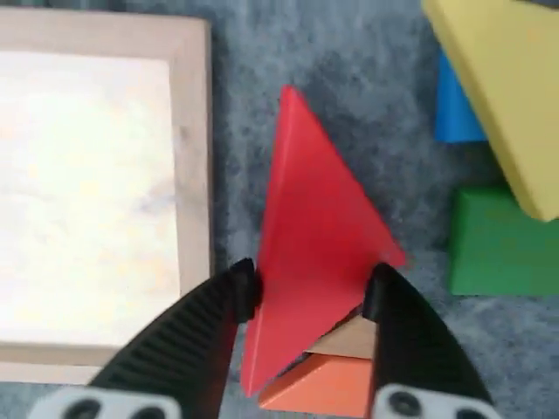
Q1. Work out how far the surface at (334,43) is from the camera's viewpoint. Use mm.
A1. 106 millimetres

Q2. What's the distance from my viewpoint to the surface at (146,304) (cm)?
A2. 13.9 centimetres

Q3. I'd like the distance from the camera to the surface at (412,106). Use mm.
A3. 112 millimetres

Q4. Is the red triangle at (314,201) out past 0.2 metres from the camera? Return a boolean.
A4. false

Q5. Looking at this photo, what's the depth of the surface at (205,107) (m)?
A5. 0.105 metres

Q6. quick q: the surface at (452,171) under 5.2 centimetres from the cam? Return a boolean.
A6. false

